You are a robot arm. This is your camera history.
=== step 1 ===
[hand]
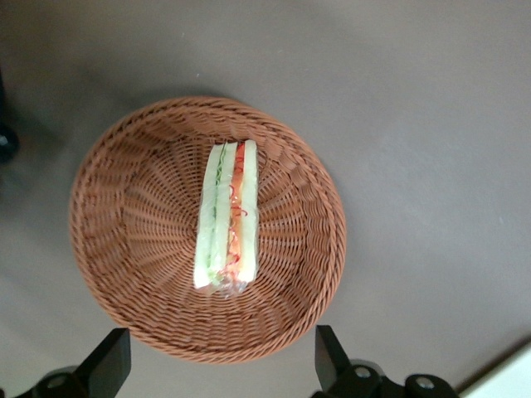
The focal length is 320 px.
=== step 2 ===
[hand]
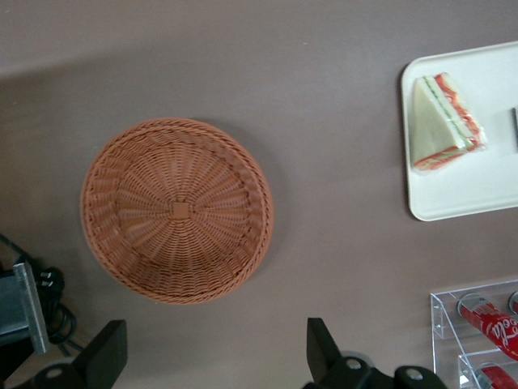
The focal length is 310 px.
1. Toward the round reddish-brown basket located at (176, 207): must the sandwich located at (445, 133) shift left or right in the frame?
left
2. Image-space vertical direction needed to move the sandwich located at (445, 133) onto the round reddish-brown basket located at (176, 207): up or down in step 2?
down
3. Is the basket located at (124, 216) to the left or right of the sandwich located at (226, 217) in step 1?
left
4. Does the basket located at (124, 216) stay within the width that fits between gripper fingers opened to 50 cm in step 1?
Yes.
